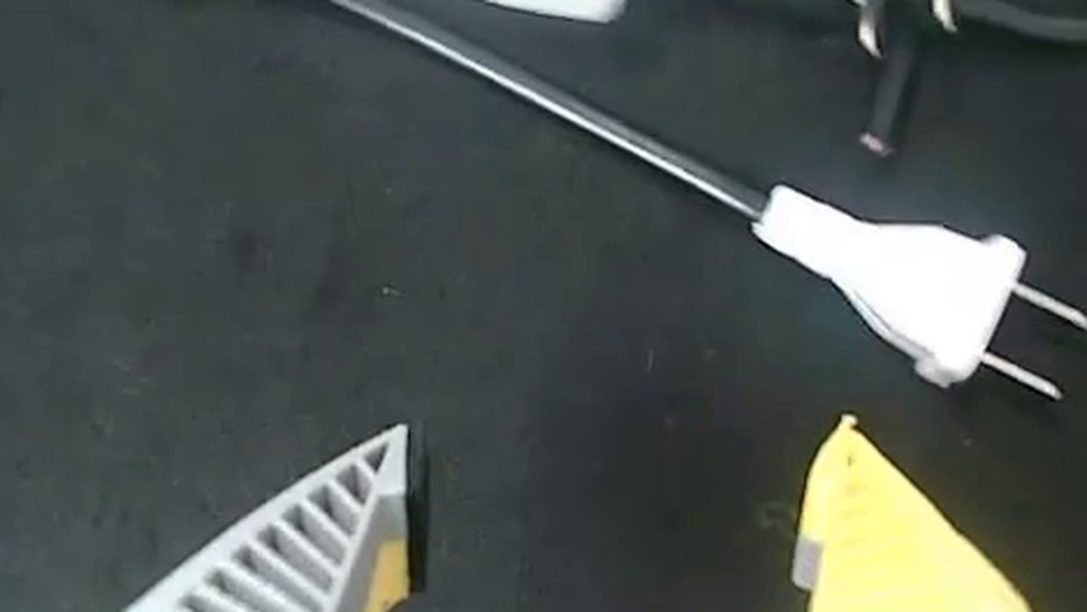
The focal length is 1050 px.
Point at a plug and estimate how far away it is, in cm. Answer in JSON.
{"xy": [932, 290], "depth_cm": 16.7}
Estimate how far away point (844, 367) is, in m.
0.178
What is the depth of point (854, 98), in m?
0.185
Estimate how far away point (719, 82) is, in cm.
18.6
